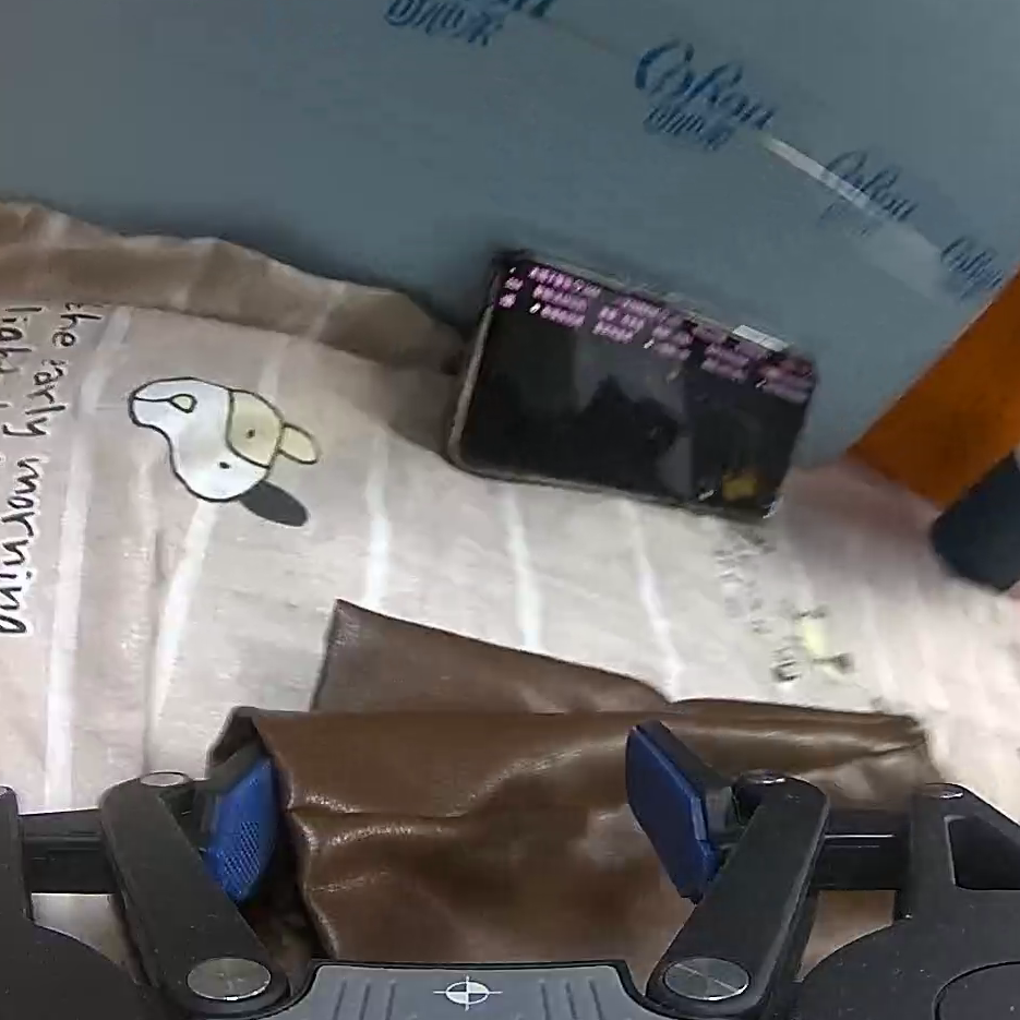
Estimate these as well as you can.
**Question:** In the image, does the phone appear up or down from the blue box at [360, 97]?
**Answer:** down

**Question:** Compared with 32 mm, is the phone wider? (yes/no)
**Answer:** yes

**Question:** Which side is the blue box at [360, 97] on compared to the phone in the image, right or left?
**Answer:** left

